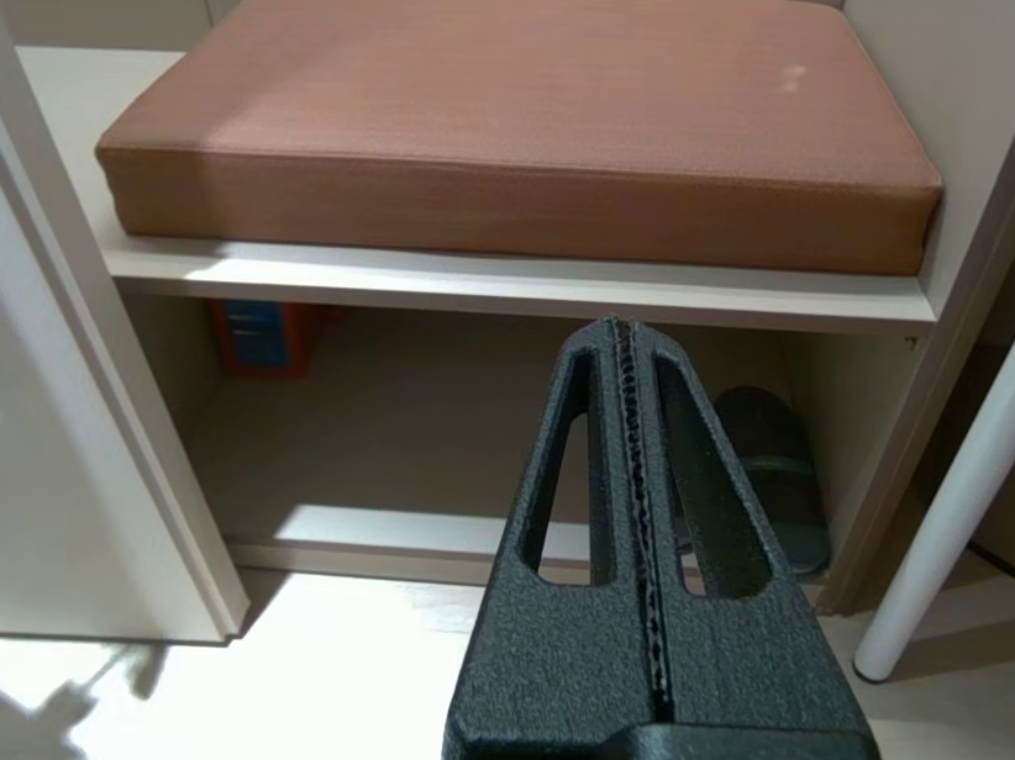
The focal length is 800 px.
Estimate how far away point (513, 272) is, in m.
0.662
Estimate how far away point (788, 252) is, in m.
0.651
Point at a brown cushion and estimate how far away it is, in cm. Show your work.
Pixel: (618, 125)
Edges: (136, 100), (917, 141)
Apparent size = √((917 - 136)² + (141 - 100)²) = 782 px
Actual size ≈ 65.7 cm
Depth = focal length · actual size / apparent size = 800 · 65.7 / 782 = 67.2 cm
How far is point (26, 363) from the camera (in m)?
0.598
